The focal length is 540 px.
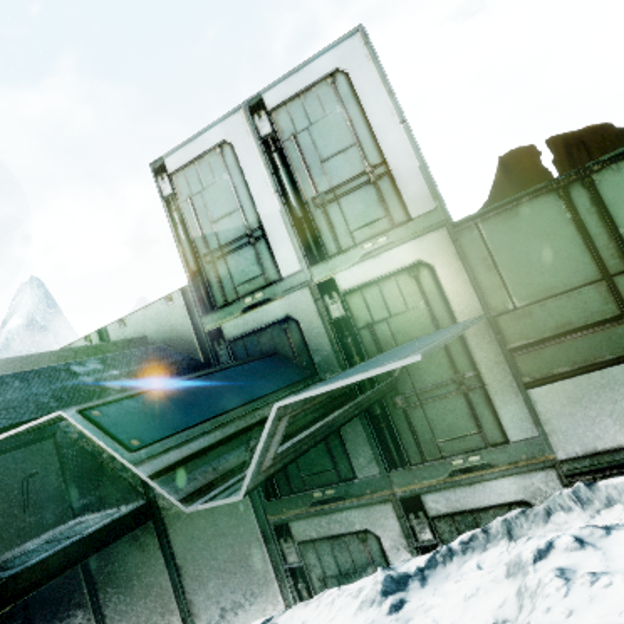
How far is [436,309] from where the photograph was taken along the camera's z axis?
6277 millimetres

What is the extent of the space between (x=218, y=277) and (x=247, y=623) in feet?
15.2

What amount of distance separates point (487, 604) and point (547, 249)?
3244mm

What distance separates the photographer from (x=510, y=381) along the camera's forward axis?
19.7 feet

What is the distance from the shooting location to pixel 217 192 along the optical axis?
7314 mm

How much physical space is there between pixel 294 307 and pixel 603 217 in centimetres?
347

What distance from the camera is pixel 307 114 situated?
6.70m

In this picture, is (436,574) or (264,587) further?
(264,587)

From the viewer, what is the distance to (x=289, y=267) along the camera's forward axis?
6.93 m

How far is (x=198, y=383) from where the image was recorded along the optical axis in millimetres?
5332

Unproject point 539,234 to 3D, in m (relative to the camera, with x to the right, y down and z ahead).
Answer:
(2.26, -0.81, 5.65)

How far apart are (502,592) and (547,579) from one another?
1.94 feet

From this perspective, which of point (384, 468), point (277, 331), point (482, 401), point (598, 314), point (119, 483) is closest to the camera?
point (598, 314)

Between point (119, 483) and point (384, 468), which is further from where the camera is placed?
point (119, 483)

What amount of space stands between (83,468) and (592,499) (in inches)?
280

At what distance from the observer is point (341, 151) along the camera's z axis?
21.5ft

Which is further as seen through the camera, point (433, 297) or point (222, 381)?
point (433, 297)

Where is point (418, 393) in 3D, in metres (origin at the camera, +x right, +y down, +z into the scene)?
(1.18, 0.90, 6.44)

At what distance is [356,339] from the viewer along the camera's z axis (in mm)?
6701

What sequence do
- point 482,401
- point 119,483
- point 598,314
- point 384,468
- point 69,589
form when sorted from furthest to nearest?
point 69,589
point 119,483
point 384,468
point 482,401
point 598,314

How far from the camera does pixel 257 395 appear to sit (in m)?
5.62

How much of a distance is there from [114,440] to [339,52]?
519cm

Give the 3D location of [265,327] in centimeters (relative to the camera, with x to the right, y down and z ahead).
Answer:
(-64, 19, 716)
